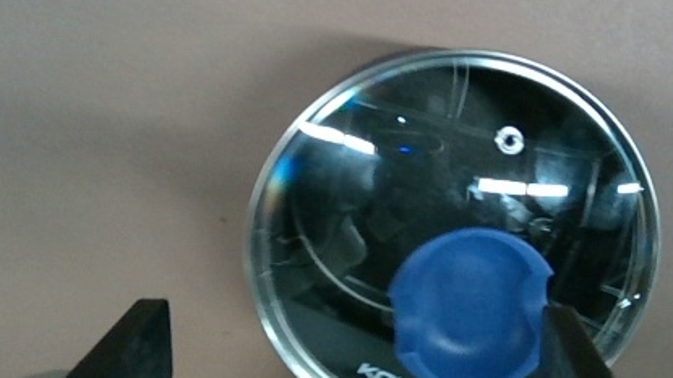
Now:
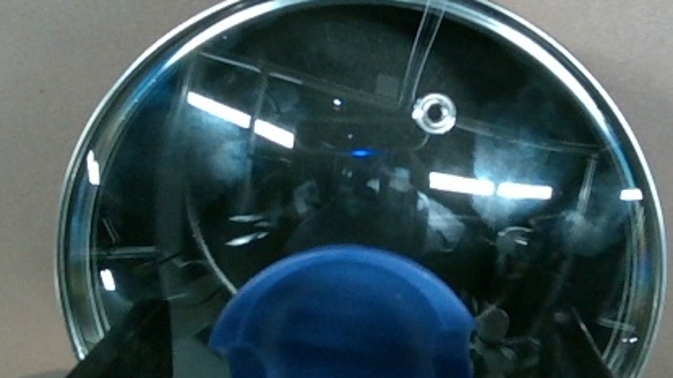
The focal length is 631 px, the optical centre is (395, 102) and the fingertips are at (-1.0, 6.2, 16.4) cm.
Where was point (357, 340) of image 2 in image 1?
[478, 289]
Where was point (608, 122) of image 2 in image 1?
[619, 141]
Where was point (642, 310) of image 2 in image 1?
[641, 274]
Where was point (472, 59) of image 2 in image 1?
[529, 101]
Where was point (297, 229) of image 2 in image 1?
[422, 221]
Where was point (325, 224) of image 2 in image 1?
[441, 216]
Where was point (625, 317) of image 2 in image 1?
[627, 282]
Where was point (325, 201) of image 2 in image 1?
[438, 202]
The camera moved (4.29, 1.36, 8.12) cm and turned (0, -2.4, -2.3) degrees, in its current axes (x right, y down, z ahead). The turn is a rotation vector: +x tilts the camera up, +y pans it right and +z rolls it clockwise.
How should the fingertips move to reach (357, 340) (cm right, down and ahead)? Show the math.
Match in image 1: (478, 289)
Lens distortion: small
With the camera's turn undone = (478, 289) rotated by (0, 2.4, 2.3) degrees = (497, 294)
Parallax in x = 497 - 357 = 140 px
Pixels from centre = 497 - 395 = 102 px
Depth = (focal length × move right - pixels from centre × move ahead) / parallax = (631 × 4.29 - 102 × 8.12) / 140 = (2706.99 - 828.24) / 140 = 1878.75 / 140 = 13.4 cm
Right of the camera = (x - centre x) × depth / focal length = (357 - 395) × 13.4 / 631 = -0.8 cm
Down from the camera = (y - centre y) × depth / focal length = (340 - 102) × 13.4 / 631 = 5.1 cm
Offset = (right, down, depth) - fingertips = (-0.8, 5.1, 13.4) - (-1.0, 6.2, 16.4) = (0.2, -1.1, -3.0) cm
Is that point where the fingertips would close? maybe
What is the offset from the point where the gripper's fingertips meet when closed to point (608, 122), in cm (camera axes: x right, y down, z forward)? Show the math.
Match in image 1: (619, 141)
Lens distortion: small
With the camera's turn undone = (619, 141) rotated by (0, 2.4, 2.3) degrees = (647, 151)
Parallax in x = 647 - 608 = 39 px
Pixels from centre = 647 - 395 = 252 px
Depth = (focal length × move right - pixels from centre × move ahead) / parallax = (631 × 4.29 - 252 × 8.12) / 39 = (2706.99 - 2046.24) / 39 = 660.75 / 39 = 16.9 cm
Right of the camera = (x - centre x) × depth / focal length = (608 - 395) × 16.9 / 631 = 5.7 cm
Down from the camera = (y - centre y) × depth / focal length = (122 - 102) × 16.9 / 631 = 0.5 cm
Offset = (right, down, depth) - fingertips = (5.7, 0.5, 16.9) - (-1.0, 6.2, 16.4) = (6.7, -5.7, 0.5) cm
Is that point where the fingertips would close? no
